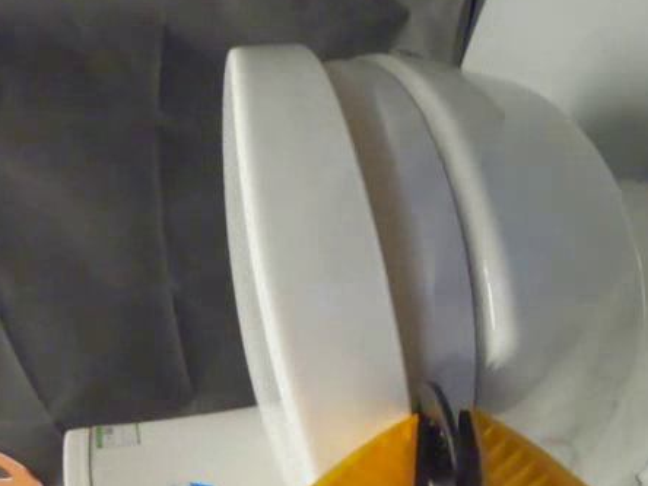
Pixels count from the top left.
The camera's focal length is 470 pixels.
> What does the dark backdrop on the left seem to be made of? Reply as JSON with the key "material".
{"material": "fabric"}
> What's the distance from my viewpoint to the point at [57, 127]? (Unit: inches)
28.6 inches.
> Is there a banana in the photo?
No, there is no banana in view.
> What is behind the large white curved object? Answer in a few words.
A dark grey cloth-like backdrop
